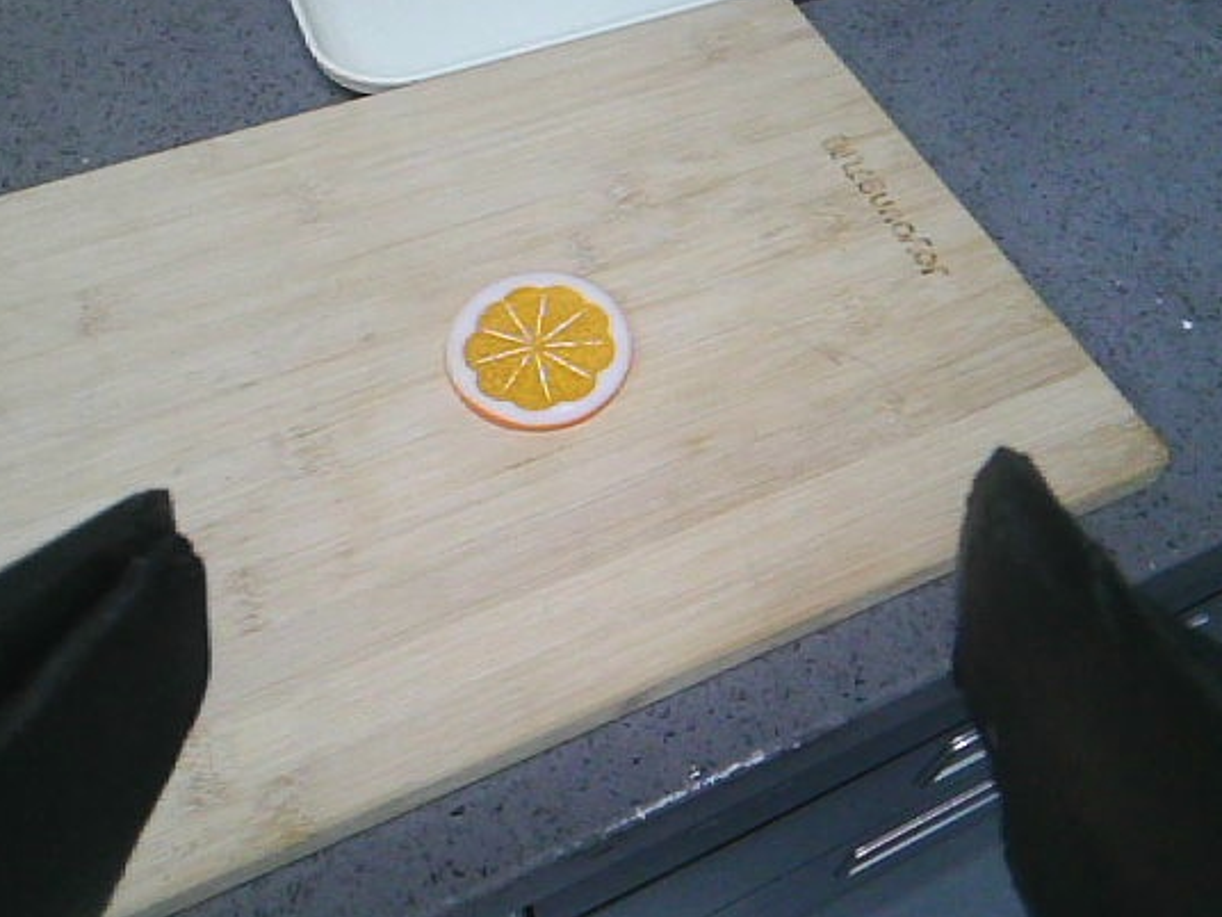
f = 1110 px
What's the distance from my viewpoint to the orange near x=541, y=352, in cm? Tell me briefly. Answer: The distance between the lens and the orange near x=541, y=352 is 34.0 centimetres.
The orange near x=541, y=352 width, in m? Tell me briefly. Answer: The width of the orange near x=541, y=352 is 0.056 metres.
